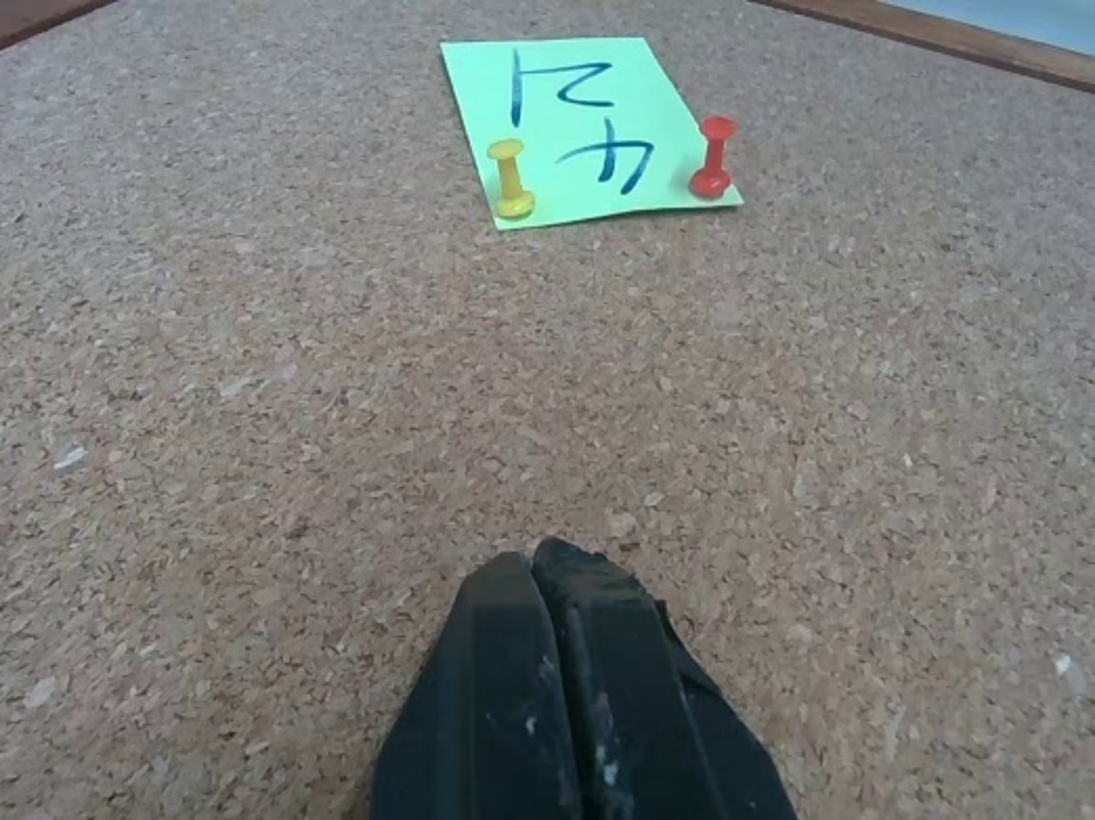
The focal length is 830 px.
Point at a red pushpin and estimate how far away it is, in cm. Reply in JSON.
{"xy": [716, 158], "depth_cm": 16.0}
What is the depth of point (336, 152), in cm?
16.8
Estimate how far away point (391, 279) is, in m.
0.143
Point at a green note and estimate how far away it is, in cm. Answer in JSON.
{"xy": [590, 131], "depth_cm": 17.9}
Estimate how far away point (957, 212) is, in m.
0.169
